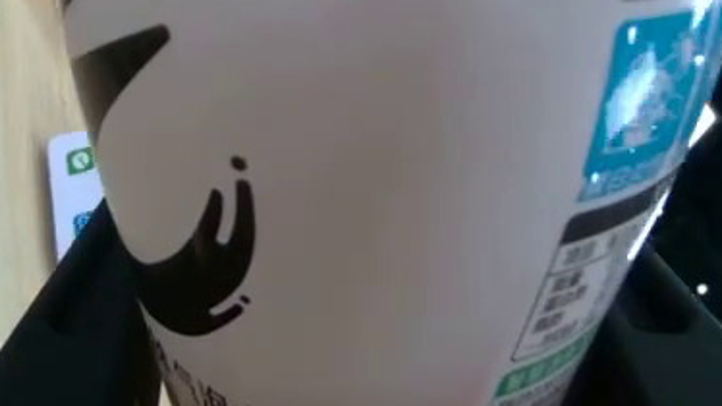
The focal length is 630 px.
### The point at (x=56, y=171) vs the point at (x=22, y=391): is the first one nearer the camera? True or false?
false

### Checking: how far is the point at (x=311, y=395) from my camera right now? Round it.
about 7 cm

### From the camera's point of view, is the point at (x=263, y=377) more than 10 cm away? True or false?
false

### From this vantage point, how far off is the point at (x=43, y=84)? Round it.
about 42 cm

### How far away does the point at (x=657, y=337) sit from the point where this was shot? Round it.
about 8 cm

